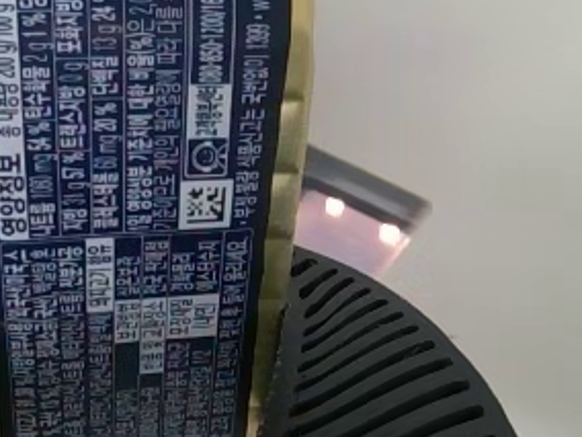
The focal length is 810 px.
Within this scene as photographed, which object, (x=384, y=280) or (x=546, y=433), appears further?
(x=384, y=280)

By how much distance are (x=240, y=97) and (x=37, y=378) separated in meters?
0.042

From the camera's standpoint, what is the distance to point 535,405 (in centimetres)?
25.9

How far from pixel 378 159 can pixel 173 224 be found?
22.8 cm

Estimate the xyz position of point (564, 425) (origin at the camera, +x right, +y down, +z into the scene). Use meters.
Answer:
(0.082, 0.063, 0.254)

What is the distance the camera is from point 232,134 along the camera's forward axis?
92 mm

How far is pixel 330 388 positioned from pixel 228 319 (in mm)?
17

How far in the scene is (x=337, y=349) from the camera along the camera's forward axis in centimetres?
9.9

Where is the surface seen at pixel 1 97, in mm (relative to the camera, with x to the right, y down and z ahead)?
(-30, -13, 82)

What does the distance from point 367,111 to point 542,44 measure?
0.227 ft

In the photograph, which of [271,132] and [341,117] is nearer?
[271,132]

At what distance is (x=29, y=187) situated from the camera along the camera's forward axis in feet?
0.283

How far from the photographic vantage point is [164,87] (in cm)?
8.8

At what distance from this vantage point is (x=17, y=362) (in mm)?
93

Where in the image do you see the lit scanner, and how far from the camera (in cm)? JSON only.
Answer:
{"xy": [359, 214], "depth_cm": 30.5}

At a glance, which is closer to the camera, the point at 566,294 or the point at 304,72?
the point at 304,72

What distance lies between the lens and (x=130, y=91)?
87 millimetres

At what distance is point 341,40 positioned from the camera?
34.9 cm
